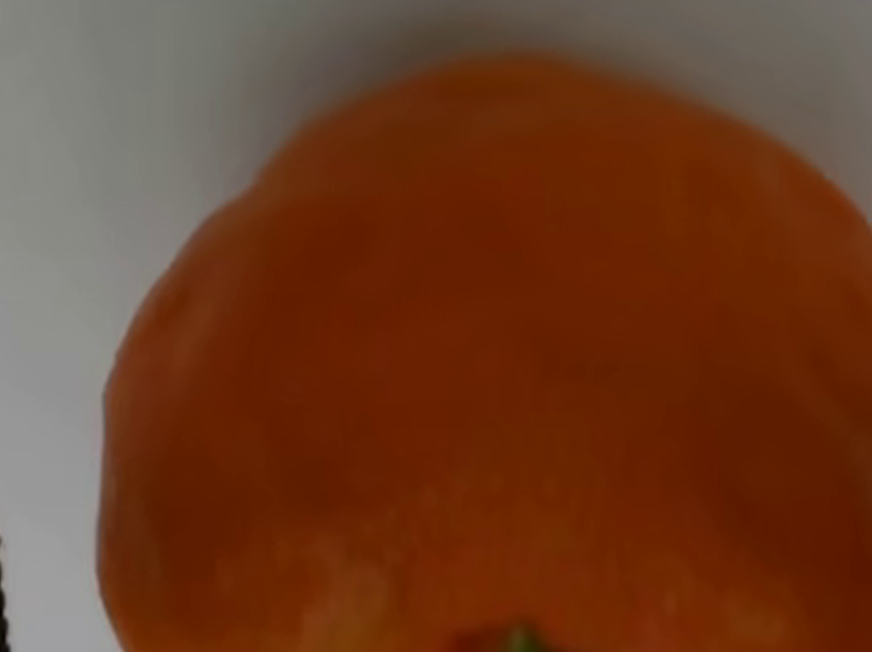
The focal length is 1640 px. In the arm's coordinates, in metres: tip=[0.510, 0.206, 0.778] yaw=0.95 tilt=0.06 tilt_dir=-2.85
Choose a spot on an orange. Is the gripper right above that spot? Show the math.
Orange: pixel (531, 408)
Where the gripper would land: (531, 550)
Gap right in the picture: about -0.001 m
Gap up in the picture: about 0.009 m
Picture right, in the arm's axes = (cos(yaw), sin(yaw)) = (cos(0.95), sin(0.95)) = (0.582, 0.813)
Picture up, in the arm's axes = (-sin(yaw), cos(yaw)) = (-0.813, 0.582)
Move = gap right * picture right + gap up * picture up = -0.001 * (0.582, 0.813) + 0.009 * (-0.813, 0.582) = (-0.008, 0.004) m
Target = tip + move = (0.510, 0.206) + (-0.008, 0.004) = (0.502, 0.210) m
Length of the move = sqrt((-0.008)^2 + 0.004^2) = 0.009 m
Lined up (within 0.02 m)? 0.009 < 0.02, so yes
